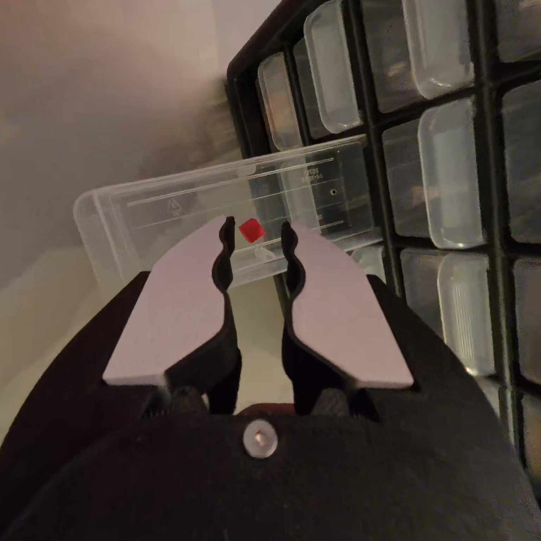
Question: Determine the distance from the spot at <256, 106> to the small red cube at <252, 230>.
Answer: 107 millimeters

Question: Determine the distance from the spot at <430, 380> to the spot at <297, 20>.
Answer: 163 millimeters

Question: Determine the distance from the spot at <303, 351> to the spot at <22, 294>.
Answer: 174 millimeters

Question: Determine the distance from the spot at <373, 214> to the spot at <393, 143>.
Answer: 36 millimeters

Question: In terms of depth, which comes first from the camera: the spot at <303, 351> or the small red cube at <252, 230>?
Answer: the spot at <303, 351>

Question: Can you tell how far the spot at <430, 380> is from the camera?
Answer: 67 millimeters

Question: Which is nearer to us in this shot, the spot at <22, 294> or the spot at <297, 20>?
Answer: the spot at <297, 20>

